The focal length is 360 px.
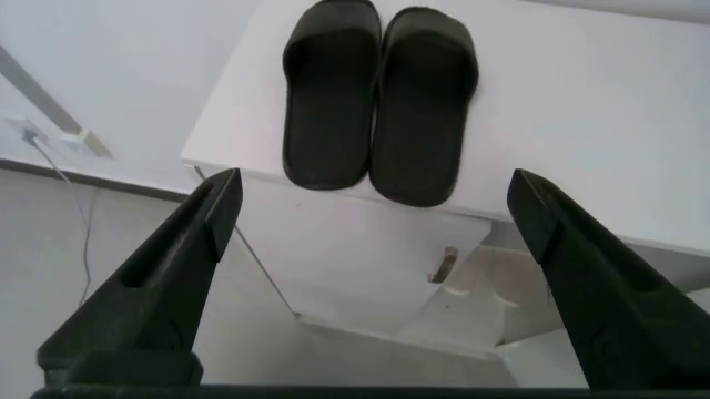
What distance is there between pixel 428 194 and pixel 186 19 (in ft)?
1.61

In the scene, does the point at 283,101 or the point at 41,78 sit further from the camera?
the point at 41,78

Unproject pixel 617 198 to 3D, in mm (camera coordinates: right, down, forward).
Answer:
(237, 1, 327)

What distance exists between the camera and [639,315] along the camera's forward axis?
2.80 inches

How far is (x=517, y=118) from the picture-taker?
36.5 centimetres

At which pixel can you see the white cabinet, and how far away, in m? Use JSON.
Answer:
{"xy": [577, 132], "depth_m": 0.363}

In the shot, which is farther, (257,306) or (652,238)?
(257,306)

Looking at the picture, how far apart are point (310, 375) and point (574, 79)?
3.050ft

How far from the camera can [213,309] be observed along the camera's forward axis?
3.384 ft

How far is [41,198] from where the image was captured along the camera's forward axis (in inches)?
44.49

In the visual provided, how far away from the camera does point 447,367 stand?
1.01 metres

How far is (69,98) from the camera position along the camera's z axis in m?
0.78

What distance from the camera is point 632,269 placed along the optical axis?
0.266ft

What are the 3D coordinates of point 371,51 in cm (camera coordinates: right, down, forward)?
(1.5, -13.4, 33.3)

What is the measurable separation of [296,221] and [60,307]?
1.05 meters

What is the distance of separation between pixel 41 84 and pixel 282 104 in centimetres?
73.2

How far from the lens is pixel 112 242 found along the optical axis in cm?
109.3
